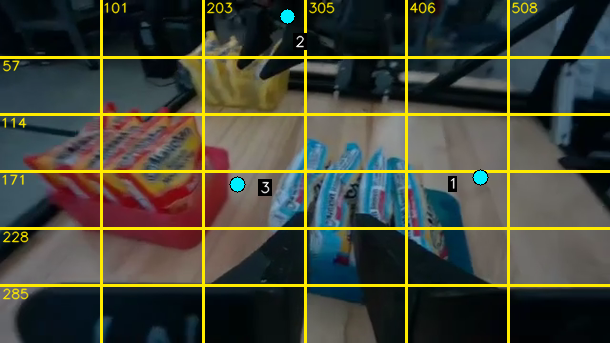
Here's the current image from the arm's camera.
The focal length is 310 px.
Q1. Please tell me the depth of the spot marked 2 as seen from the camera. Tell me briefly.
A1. About 400 mm from the camera.

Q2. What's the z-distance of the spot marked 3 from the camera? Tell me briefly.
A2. Close to 458 mm.

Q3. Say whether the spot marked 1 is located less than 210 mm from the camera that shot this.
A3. No.

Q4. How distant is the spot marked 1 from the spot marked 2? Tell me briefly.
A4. Roughly 372 mm in a straight line.

